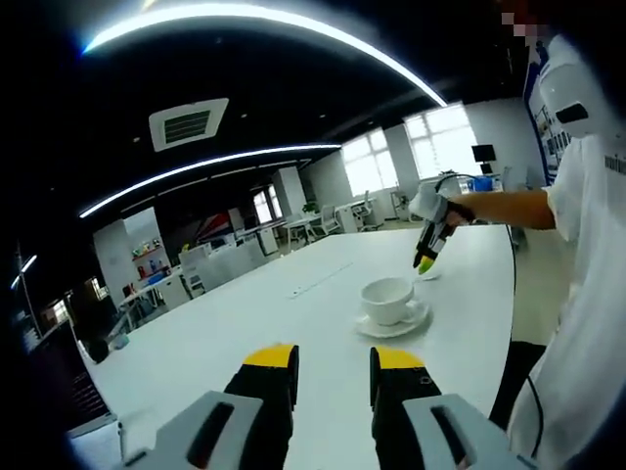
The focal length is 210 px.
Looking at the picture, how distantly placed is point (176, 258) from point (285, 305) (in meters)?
5.07

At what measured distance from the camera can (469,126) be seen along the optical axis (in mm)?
2854

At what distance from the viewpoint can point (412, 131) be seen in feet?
12.37

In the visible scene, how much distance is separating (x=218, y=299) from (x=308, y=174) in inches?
237.64

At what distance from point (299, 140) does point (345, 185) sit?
6.481 ft

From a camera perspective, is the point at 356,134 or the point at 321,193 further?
the point at 321,193

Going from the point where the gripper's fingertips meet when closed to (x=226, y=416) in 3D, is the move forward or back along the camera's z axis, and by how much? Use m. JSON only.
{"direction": "back", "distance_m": 0.079}

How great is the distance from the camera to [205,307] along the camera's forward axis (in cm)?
72.8

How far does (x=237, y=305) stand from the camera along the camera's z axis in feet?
2.24

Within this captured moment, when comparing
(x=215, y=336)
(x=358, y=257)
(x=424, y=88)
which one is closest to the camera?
(x=215, y=336)

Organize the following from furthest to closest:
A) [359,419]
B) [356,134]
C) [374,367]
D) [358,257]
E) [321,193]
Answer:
1. [321,193]
2. [356,134]
3. [358,257]
4. [359,419]
5. [374,367]

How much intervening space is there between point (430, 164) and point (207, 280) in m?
4.54

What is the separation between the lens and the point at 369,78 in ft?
7.17

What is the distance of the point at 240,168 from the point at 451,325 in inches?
213.78

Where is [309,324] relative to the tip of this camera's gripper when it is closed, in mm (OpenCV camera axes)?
(-42, 111, 329)

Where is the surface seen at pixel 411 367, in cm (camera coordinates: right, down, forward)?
(3.8, 5.3, 8.0)

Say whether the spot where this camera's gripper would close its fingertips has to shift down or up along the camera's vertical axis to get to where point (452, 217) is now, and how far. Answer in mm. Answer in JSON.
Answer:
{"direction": "up", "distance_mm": 129}

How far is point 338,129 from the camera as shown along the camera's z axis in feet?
13.17

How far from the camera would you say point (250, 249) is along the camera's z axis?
4.069 feet

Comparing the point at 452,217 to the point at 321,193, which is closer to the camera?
the point at 452,217

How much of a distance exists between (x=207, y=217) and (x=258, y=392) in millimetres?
5577

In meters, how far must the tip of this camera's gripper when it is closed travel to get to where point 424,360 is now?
0.22

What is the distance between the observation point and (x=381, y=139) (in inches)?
174.89

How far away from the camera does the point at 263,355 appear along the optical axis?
0.299ft

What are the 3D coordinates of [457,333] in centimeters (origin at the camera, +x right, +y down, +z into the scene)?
(21.3, 13.2, 27.8)

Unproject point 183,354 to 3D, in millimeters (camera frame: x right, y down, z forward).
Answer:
(-398, 276, 410)

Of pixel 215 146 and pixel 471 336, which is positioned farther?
pixel 215 146
